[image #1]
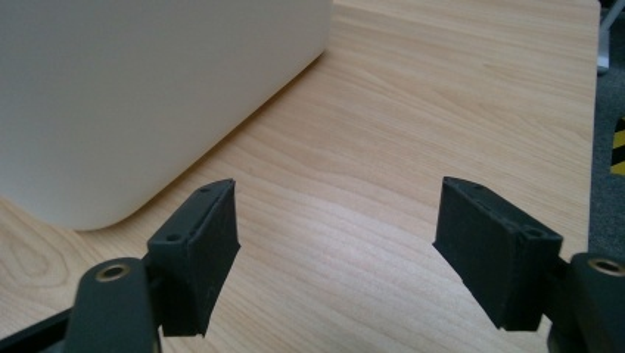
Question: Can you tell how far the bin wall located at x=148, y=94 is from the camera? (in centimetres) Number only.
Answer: 14.7

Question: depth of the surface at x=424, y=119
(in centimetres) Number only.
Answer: 22.5

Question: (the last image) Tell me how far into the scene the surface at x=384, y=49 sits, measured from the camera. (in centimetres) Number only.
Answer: 28.1

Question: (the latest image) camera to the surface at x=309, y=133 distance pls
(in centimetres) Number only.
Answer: 21.8

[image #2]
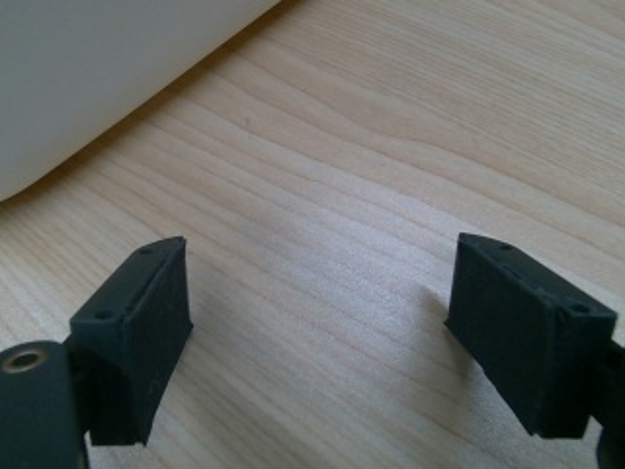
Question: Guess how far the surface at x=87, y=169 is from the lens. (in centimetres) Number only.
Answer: 12.5

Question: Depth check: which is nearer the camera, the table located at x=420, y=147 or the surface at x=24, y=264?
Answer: surface at x=24, y=264

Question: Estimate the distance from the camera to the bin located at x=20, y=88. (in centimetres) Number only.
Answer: 9.6

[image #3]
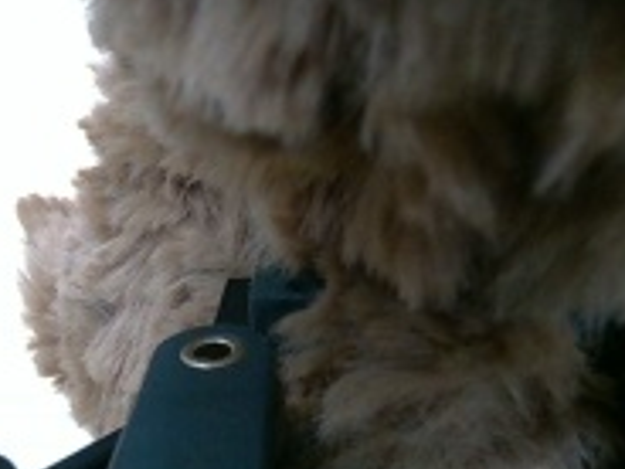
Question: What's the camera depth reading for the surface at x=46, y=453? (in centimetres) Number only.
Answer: 18.5

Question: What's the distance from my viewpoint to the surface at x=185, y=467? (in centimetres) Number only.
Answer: 6.2

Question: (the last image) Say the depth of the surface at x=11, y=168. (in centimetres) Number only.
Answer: 25.6

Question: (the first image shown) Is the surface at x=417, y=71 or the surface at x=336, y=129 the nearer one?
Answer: surface at x=336, y=129

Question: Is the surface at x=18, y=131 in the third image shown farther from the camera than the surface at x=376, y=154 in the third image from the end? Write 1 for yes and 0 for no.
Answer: 1

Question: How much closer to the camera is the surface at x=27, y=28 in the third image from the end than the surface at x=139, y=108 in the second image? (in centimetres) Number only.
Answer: 3.7

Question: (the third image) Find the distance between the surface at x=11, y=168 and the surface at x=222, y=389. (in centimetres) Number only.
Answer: 20.8

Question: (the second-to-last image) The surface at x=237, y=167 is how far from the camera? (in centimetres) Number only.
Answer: 12.8

